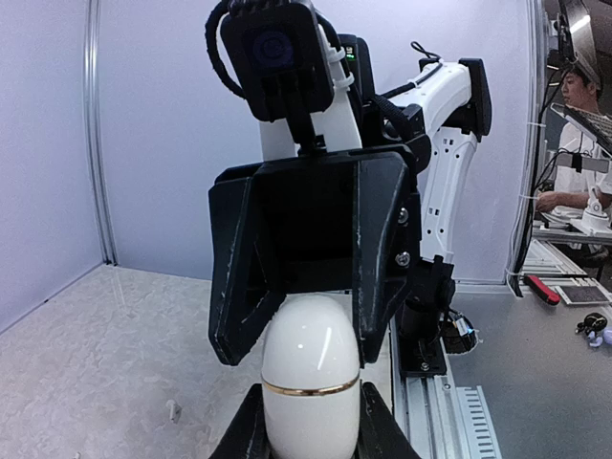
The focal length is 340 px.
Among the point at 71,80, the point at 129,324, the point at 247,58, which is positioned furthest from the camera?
the point at 71,80

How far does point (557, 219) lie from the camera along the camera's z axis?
1059mm

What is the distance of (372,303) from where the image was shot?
0.095 metres

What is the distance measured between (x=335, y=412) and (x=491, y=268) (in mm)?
740

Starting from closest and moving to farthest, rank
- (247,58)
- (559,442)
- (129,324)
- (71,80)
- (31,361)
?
(247,58) → (559,442) → (31,361) → (129,324) → (71,80)

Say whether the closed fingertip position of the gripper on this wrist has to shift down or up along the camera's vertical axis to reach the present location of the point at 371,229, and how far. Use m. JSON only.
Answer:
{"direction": "up", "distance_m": 0.051}

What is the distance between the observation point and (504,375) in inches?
16.17

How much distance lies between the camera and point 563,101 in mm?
499

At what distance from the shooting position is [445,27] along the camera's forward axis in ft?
1.774

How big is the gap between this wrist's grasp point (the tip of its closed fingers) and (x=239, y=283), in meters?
0.047

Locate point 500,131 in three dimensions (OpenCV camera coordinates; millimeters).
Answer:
(391, -199, 587)

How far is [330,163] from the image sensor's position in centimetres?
14.2

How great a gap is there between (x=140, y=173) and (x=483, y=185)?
78.3cm

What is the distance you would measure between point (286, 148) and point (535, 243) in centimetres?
105.5

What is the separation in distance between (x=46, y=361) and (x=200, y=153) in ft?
1.724

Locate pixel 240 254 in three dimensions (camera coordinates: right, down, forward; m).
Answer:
(-0.024, 0.009, 0.122)

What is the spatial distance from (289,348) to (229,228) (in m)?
0.069

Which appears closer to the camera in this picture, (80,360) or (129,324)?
(80,360)

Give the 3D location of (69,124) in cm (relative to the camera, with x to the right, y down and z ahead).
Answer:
(-57.7, -25.6, 65.2)

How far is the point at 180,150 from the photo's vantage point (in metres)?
0.716

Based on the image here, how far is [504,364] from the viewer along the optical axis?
43.4cm

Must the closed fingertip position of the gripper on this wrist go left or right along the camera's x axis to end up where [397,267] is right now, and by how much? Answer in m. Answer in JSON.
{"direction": "right", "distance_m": 0.039}

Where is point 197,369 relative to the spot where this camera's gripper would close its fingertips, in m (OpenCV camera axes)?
(-0.161, 0.153, 0.354)

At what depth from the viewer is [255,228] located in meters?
0.143

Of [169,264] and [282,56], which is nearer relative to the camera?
[282,56]

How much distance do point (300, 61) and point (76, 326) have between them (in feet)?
2.066

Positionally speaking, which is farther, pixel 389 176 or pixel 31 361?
pixel 31 361
